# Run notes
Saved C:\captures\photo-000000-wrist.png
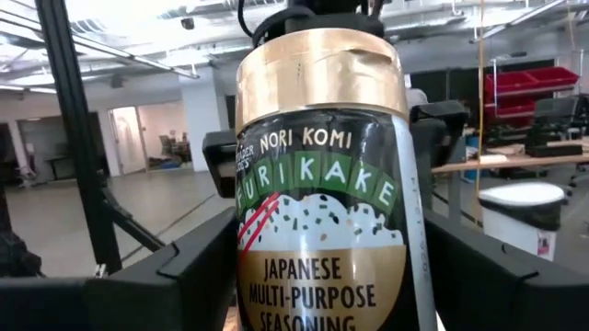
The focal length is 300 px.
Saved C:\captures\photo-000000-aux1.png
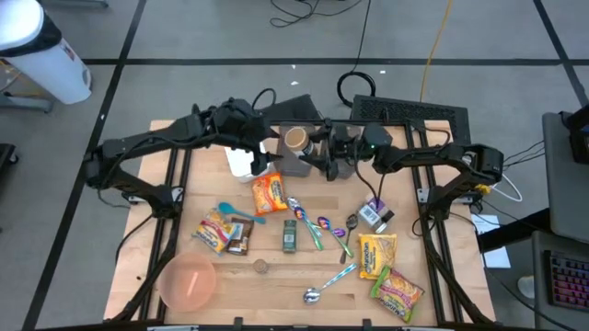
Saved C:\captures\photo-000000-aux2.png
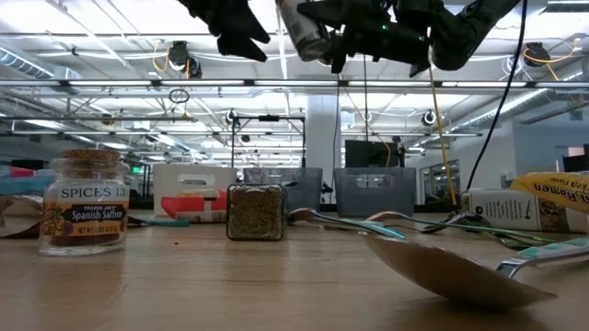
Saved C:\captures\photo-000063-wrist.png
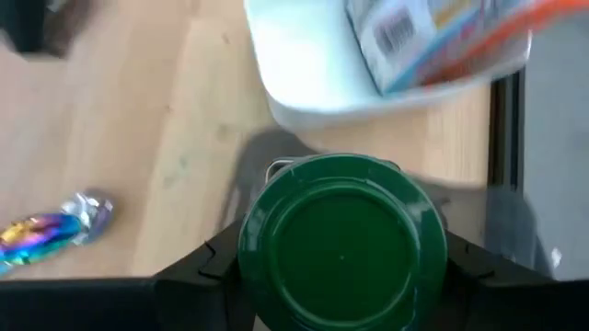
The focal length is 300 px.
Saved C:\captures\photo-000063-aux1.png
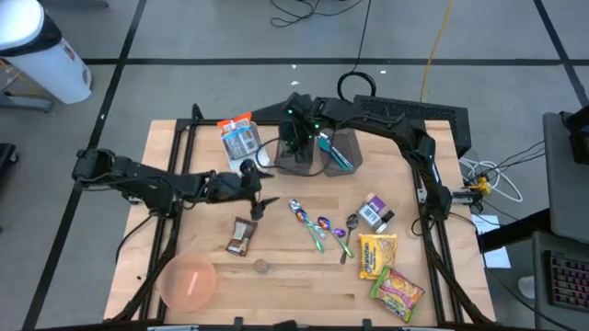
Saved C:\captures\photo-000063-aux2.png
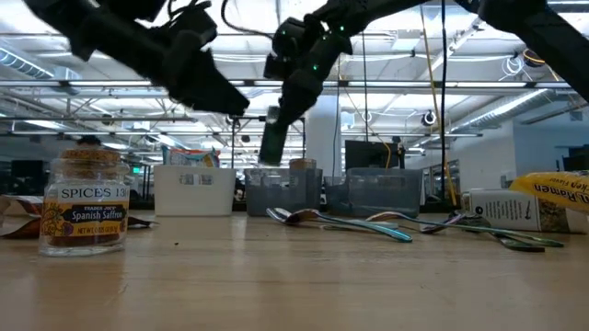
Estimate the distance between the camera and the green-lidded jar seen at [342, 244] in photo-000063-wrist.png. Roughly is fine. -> approx. 6 centimetres
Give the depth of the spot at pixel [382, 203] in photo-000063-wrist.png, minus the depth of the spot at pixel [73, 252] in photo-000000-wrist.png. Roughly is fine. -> -286 centimetres
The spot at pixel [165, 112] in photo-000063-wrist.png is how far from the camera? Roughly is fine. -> approx. 26 centimetres
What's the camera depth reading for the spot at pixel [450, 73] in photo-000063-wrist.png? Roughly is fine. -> approx. 23 centimetres
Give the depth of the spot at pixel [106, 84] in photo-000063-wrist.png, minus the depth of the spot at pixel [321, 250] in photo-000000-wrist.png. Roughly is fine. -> 19 centimetres
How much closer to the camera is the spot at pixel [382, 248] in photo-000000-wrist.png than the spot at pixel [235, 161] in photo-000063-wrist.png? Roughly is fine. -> 19 centimetres
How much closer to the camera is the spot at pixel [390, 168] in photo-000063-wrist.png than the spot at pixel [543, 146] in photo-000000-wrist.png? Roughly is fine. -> 187 centimetres
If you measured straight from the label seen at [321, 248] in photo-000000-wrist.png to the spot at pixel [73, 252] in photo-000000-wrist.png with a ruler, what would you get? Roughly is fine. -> approx. 370 centimetres
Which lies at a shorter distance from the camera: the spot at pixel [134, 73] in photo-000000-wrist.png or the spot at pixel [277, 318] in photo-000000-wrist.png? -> the spot at pixel [277, 318] in photo-000000-wrist.png
